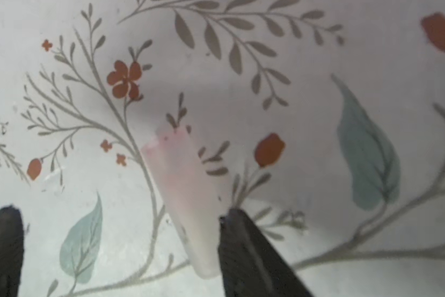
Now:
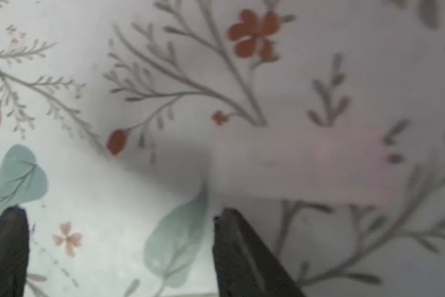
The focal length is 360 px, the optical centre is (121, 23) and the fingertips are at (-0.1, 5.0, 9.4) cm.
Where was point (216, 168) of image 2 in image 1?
[106, 185]
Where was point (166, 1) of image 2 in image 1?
[63, 54]
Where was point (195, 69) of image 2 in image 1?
[87, 108]
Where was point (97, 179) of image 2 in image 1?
[21, 199]
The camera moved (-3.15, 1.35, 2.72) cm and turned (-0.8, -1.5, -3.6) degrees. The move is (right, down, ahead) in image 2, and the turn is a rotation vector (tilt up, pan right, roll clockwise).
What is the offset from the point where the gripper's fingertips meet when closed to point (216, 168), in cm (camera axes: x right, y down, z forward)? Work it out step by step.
Match in image 1: (106, 185)
Lens distortion: small
Without the rotation = (106, 185) rotated by (0.8, 1.5, 3.6) degrees = (106, 178)
Shift in x = 106 − 216 = -110 px
Pixels from centre = 106 − 121 = -15 px
Depth = (focal length × move right − pixels from centre × move ahead) ÷ shift = (360 × (-3.15) − (-15) × 2.72) ÷ (-110) = (-1134 − (-40.8)) ÷ (-110) = -1093.2 ÷ (-110) = 9.9 cm
Right of the camera ≈ 2.6 cm
Down from the camera ≈ 3.7 cm
Offset = (right, down, depth) − fingertips = (2.6, 3.7, 9.9) − (-0.1, 5.0, 9.4) = (2.7, -1.3, 0.5) cm
Would the fingertips close on that exact spot? maybe
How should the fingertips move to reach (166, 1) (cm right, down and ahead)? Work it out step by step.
Match in image 1: (63, 54)
Lens distortion: small
Without the rotation = (63, 54) rotated by (0.8, 1.5, 3.6) degrees = (71, 45)
Shift in x = 71 − 166 = -95 px
Pixels from centre = 71 − 121 = -50 px
Depth = (focal length × move right − pixels from centre × move ahead) ÷ shift = (360 × (-3.15) − (-50) × 2.72) ÷ (-95) = (-1134 − (-136)) ÷ (-95) = -998 ÷ (-95) = 10.5 cm
Right of the camera = (x − centre x) × depth ÷ focal length = (166 − 121) × 10.5 ÷ 360 = 1.3 cm
Down from the camera = (y − centre y) × depth ÷ focal length = (1 − 23) × 10.5 ÷ 360 = -0.6 cm
Offset = (right, down, depth) − fingertips = (1.3, -0.6, 10.5) − (-0.1, 5.0, 9.4) = (1.4, -5.6, 1.1) cm
Would the fingertips close on that exact spot? no
